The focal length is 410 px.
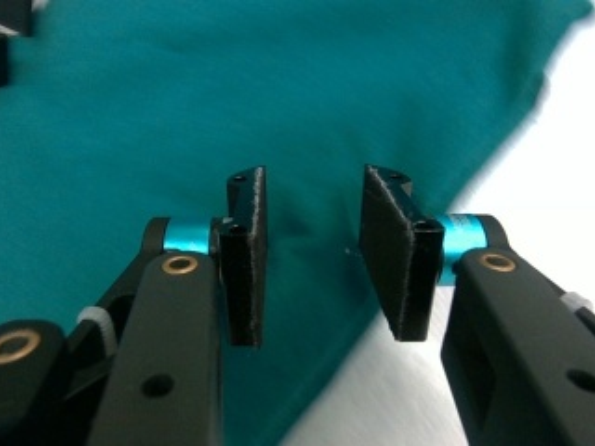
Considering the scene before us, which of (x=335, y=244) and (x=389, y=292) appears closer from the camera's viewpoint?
(x=389, y=292)

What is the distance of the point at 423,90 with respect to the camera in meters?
0.139

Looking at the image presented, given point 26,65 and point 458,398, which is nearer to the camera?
point 458,398

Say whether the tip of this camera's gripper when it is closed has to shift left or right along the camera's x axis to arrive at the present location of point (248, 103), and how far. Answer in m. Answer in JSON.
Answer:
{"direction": "left", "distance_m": 0.021}

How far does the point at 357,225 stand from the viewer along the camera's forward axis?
0.117 metres

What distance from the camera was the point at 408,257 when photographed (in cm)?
7.9

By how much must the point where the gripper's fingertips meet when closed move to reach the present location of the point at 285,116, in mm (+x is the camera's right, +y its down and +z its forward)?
(-8, -41, 18)

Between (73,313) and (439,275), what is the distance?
101mm

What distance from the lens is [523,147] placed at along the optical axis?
13.2 centimetres

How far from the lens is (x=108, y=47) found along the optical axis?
0.149m

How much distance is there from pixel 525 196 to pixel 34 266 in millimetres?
152

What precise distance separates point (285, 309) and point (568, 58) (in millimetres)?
131

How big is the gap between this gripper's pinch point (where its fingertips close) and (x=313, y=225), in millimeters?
8

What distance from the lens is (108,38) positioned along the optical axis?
151mm

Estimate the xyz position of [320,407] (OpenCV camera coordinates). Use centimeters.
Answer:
(0.6, 4.9, 10.7)

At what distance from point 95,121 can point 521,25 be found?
0.504 ft

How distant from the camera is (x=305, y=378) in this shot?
11.1 centimetres

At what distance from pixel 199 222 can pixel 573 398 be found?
68mm

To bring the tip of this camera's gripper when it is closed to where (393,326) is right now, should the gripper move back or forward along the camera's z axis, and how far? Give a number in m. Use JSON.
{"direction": "back", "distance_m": 0.024}

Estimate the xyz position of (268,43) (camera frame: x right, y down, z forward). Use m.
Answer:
(-0.011, -0.067, 0.150)

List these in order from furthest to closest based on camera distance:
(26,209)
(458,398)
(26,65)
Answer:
(26,65) → (26,209) → (458,398)

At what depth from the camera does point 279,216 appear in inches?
4.73

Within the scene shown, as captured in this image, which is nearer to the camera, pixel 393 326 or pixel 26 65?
pixel 393 326

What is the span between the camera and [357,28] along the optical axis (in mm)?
152

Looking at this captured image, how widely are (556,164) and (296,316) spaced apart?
0.307 ft

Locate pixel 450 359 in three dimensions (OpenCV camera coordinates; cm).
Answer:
(3.0, 2.6, 7.9)

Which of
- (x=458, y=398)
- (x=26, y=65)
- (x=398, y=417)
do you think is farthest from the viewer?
(x=26, y=65)
